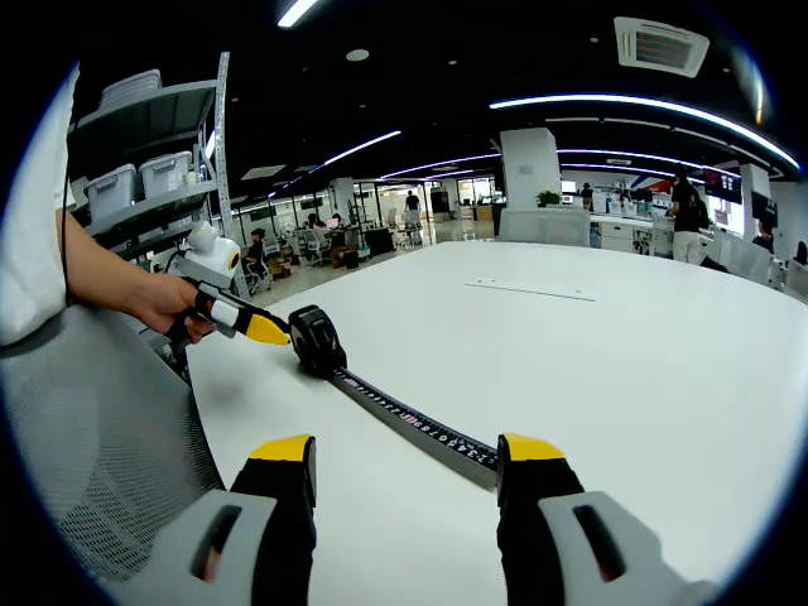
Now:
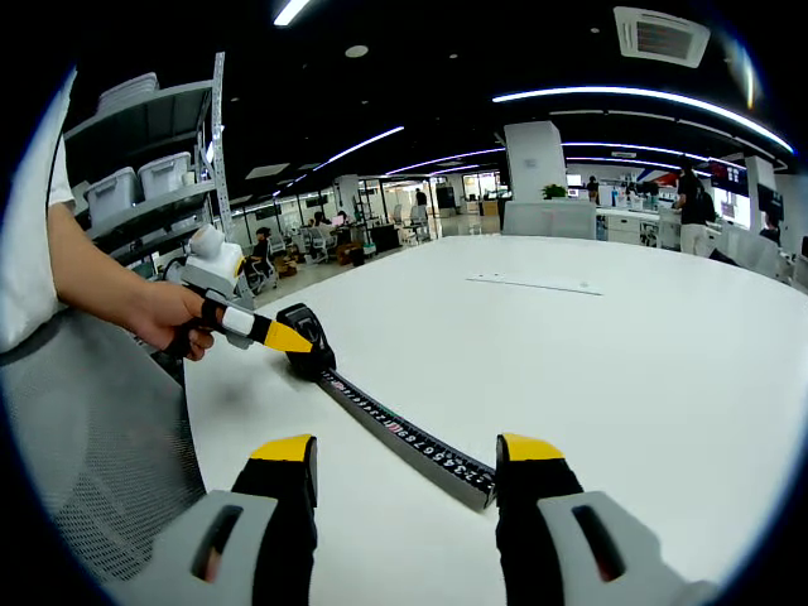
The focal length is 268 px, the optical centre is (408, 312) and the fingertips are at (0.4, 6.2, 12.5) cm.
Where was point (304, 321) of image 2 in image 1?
[319, 322]
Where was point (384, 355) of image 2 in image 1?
[392, 354]
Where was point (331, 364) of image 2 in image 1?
[342, 363]
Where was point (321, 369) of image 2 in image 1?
[333, 367]
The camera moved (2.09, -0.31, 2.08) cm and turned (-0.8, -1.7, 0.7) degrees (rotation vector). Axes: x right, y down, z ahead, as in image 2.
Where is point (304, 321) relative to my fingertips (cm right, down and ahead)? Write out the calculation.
Same point in image 1: (319, 322)
Lens distortion: small
Without the rotation = (319, 322) rotated by (0.8, 1.7, -0.7) degrees = (328, 319)
Shift in x = 328 − 304 = 24 px
Pixels from centre = 328 − 408 = -80 px
Depth = (focal length × move right − pixels from centre × move ahead) / shift = (268 × 2.09 − (-80) × 2.08) / 24 = (560.12 − (-166.4)) / 24 = 726.52 / 24 = 30.3 cm
Right of the camera ≈ -12.3 cm
Down from the camera ≈ 1.1 cm
From the fingertips = (right, down, depth) − fingertips = (-12.3, 1.1, 30.3) − (0.4, 6.2, 12.5) = (-12.7, -5.1, 17.8) cm
Between the fingers? no
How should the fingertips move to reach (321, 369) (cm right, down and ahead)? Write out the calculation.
Same point in image 1: (333, 367)
Lens distortion: too large to triangulate
Estimated depth ≈ 30.7 cm
Right of the camera ≈ -10.5 cm
Down from the camera ≈ 6.9 cm
From the fingertips = (right, down, depth) − fingertips = (-10.5, 6.9, 30.7) − (0.4, 6.2, 12.5) = (-10.9, 0.7, 18.2) cm
Between the fingers? no
